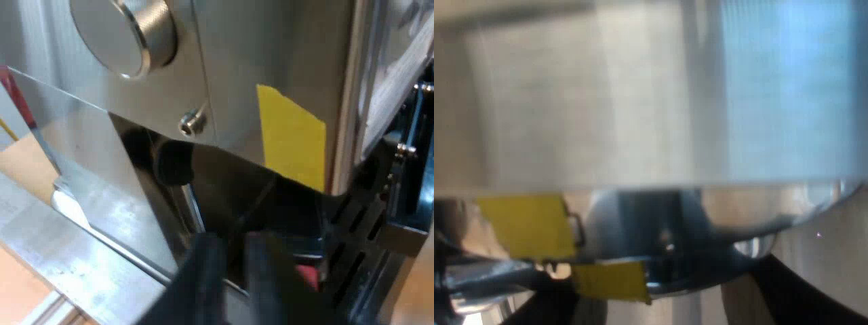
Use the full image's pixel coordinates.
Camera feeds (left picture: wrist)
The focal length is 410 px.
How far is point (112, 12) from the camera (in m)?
0.140
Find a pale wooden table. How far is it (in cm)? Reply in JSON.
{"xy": [20, 298], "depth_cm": 38.5}
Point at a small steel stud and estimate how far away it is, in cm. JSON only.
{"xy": [192, 121], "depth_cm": 17.4}
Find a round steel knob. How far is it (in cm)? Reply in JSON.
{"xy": [126, 30], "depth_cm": 14.2}
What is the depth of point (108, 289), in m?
0.329
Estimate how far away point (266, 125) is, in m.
0.149
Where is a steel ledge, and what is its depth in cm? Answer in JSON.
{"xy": [67, 270], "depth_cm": 34.7}
